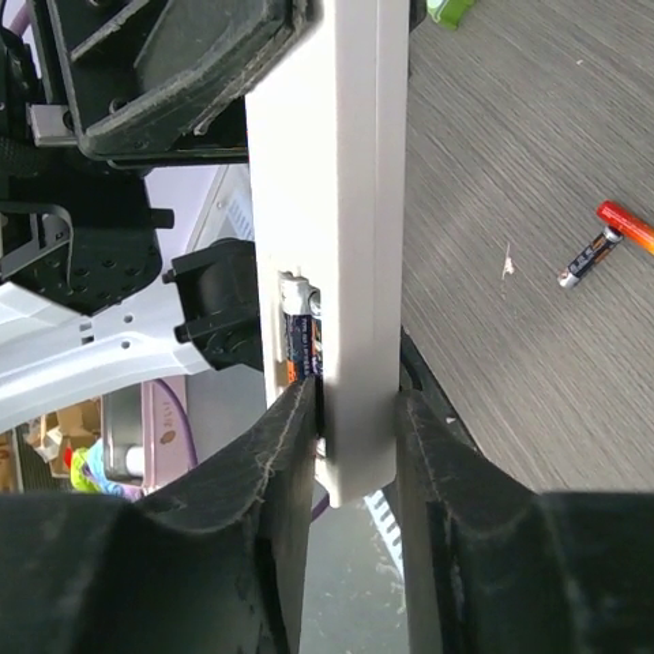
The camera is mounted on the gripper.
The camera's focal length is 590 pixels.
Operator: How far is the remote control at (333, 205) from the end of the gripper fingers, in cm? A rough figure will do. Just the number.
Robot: 5
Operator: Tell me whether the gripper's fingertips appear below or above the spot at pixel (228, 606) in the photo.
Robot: above
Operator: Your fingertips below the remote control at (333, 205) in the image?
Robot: yes
